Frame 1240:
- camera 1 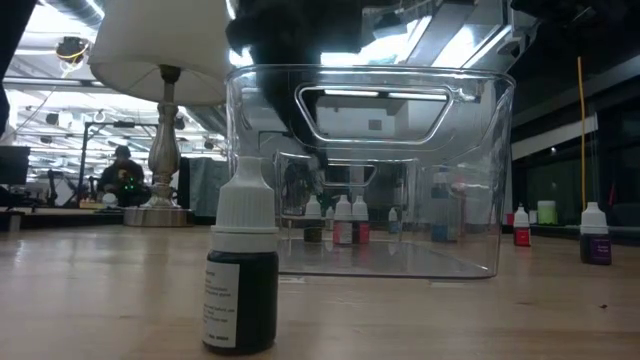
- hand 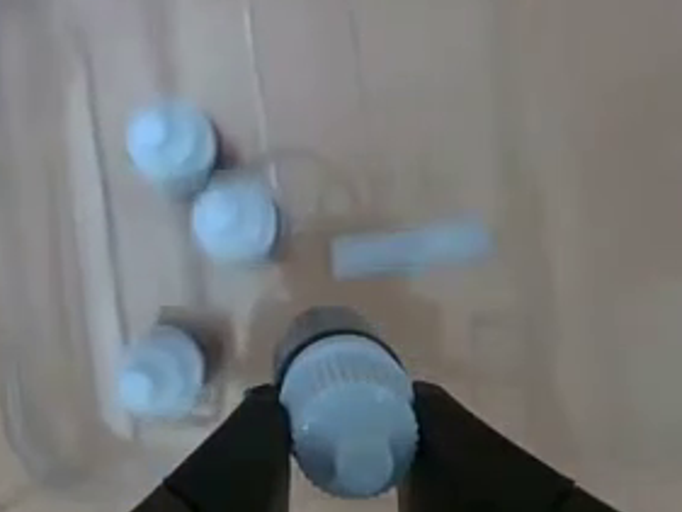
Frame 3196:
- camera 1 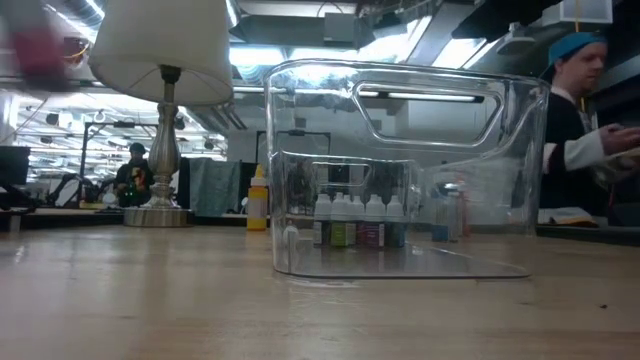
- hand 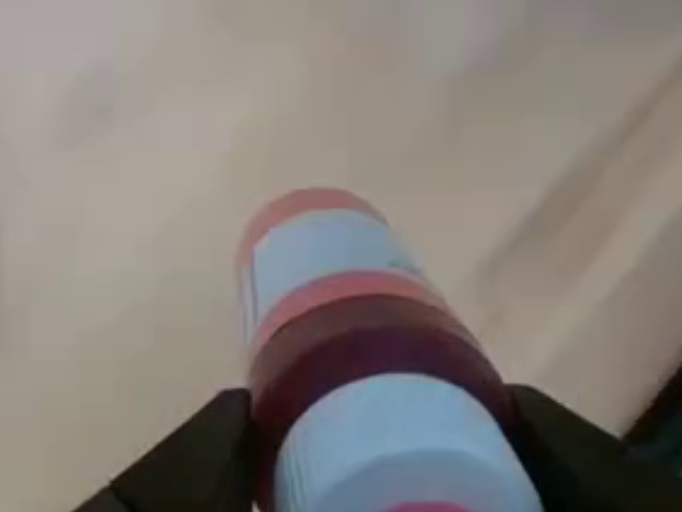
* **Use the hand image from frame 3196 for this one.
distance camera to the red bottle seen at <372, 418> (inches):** 3.2
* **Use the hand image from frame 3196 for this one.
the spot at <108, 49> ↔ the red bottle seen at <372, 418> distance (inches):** 8.4
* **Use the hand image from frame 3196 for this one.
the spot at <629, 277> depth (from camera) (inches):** 13.2
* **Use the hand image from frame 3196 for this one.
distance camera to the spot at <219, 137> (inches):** 10.7
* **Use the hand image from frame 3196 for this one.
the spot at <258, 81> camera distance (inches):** 10.9
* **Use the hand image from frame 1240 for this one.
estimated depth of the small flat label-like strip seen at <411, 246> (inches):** 8.7
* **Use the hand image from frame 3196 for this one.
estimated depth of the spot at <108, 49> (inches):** 10.2
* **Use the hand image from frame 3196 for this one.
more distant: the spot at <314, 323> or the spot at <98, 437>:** spot at <98, 437>
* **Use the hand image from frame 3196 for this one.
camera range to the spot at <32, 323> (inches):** 9.8
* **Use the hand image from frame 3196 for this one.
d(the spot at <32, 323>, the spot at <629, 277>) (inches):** 9.3
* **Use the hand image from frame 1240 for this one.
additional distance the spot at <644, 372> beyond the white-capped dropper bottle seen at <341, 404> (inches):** 4.9
